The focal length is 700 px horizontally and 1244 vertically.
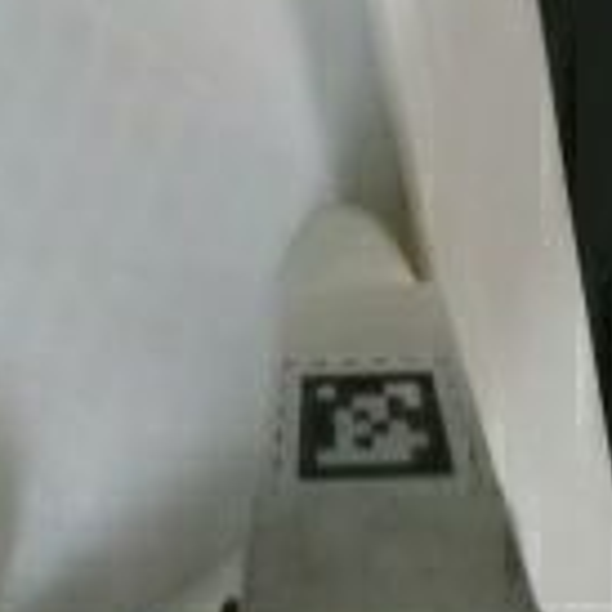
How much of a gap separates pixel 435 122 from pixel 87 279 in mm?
81

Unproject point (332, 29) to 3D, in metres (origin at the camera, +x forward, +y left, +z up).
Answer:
(0.155, -0.006, 0.034)

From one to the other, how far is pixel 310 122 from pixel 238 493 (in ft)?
0.175

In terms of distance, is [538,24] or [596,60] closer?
[538,24]

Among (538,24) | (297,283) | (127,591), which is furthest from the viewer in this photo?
(127,591)

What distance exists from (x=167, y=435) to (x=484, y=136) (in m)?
0.083

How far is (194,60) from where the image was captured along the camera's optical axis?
15.5cm

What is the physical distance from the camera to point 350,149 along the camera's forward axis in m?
0.159

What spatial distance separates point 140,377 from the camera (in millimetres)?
166

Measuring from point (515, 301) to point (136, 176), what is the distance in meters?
0.083

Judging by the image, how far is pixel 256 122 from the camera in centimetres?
15.7

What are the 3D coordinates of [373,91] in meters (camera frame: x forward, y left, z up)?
(0.157, -0.015, 0.027)

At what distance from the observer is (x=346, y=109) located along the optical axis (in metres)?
0.157

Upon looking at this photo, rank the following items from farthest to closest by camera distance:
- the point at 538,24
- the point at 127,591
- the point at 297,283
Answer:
the point at 127,591 > the point at 297,283 > the point at 538,24

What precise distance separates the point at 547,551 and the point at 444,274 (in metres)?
0.042

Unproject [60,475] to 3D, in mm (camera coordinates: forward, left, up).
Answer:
(169, 58, -22)

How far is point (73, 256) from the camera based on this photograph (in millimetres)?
160

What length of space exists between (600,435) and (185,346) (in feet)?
0.302

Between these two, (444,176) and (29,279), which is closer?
(444,176)

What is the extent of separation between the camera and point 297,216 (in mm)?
161

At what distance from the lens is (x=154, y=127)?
156 mm

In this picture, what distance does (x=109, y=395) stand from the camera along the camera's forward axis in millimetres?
166

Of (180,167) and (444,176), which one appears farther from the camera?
(180,167)
